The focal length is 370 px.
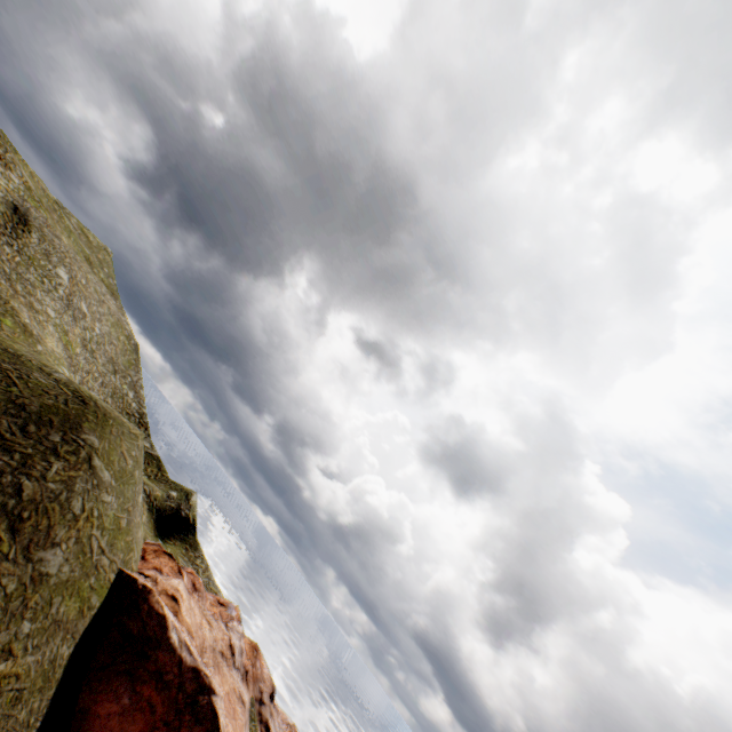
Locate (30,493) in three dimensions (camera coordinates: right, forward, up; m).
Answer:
(-17.15, 18.70, -6.52)

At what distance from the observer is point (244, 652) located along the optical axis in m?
33.5

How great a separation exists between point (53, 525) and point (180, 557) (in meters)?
23.1

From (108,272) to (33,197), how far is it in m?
24.1

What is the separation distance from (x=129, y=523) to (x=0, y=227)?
3382 centimetres

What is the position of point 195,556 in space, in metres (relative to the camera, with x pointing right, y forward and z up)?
(-18.94, 40.53, -21.09)

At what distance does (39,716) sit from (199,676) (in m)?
7.48

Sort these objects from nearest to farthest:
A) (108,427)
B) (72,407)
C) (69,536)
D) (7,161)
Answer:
(69,536) < (72,407) < (108,427) < (7,161)

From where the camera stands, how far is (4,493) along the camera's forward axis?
17.7 metres

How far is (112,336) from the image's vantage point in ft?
173

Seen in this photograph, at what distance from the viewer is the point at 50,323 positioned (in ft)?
121

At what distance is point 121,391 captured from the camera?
5028 cm

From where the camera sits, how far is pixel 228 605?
3531 cm

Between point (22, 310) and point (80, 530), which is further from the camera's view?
point (22, 310)

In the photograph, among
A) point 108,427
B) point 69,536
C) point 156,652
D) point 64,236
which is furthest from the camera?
point 64,236

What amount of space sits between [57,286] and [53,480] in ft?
105

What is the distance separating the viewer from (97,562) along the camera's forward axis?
21.5m

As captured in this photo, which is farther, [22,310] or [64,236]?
[64,236]

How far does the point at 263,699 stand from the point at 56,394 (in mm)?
33942

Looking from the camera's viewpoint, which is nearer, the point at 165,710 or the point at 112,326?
the point at 165,710

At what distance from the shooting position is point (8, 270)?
33969 millimetres

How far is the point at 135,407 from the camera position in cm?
5197

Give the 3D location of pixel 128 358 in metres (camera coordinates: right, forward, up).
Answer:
(-36.58, 56.41, 1.15)
